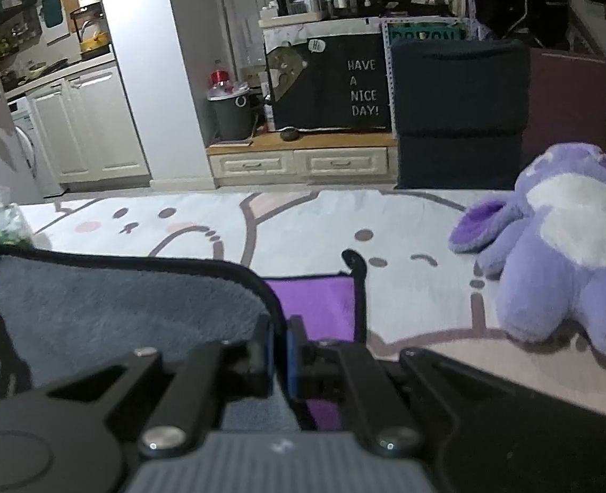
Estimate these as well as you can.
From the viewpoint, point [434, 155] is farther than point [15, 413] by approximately 97 cm.
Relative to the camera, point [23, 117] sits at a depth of 223 cm.
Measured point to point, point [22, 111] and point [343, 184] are 233 cm apart.
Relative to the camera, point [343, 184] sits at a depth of 207 cm.
